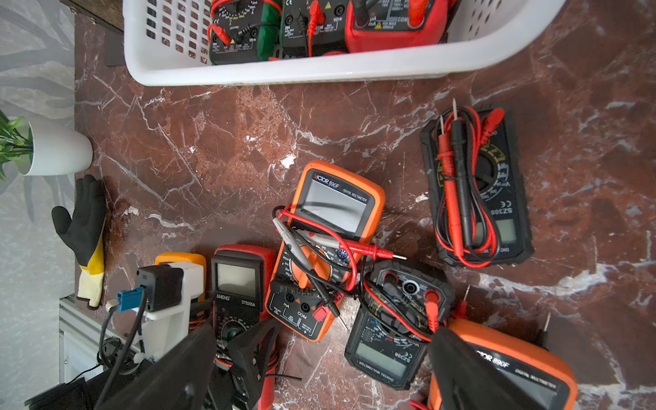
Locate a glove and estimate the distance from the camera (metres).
(85,227), 0.431 m
